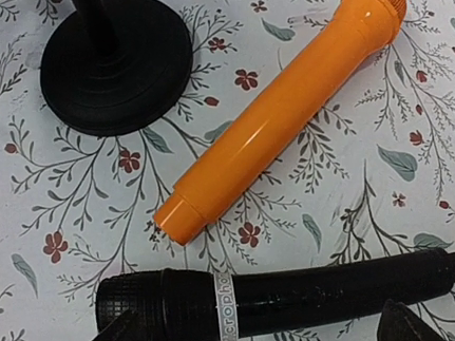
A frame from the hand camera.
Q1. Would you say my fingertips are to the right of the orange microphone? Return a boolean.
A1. false

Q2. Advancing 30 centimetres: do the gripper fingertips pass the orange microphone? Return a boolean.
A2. true

